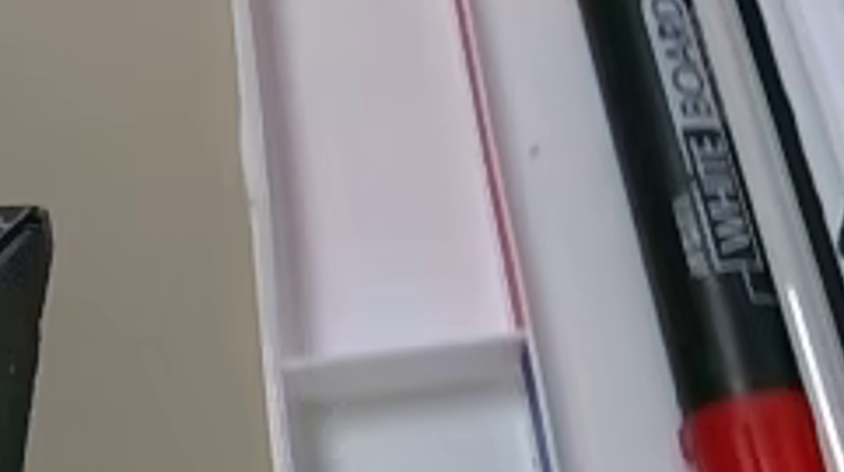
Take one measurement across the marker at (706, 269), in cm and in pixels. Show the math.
Physical span ≈ 1.6 cm
Opposite edges: (654, 284), (762, 253)
Span in pixels = √((762 − 654)² + (284 − 253)²) = 112 px
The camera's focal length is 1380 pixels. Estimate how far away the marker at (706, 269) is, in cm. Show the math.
Distance = focal length × physical span ÷ span in pixels = 1380 × 1.6 ÷ 112 = 19.7 cm
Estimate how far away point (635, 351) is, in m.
0.206
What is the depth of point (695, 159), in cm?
21.1
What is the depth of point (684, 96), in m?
0.216
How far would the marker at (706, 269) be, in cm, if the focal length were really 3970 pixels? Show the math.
Distance = focal length × physical span ÷ span in pixels = 3970 × 1.6 ÷ 112 = 56.7 cm
